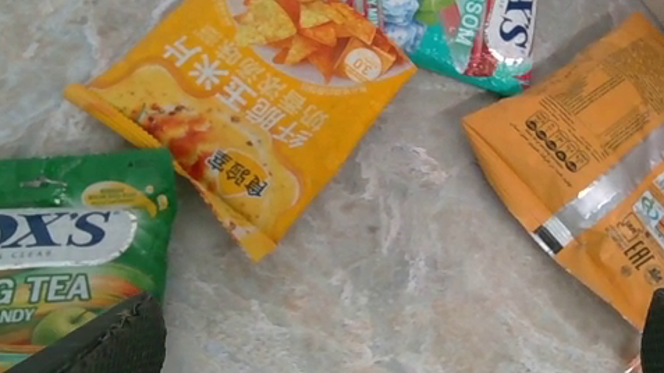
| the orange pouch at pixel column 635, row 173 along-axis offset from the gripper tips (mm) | 182 |
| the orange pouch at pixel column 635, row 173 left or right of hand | right |
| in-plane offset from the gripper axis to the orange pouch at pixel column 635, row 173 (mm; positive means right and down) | 127, 81 |
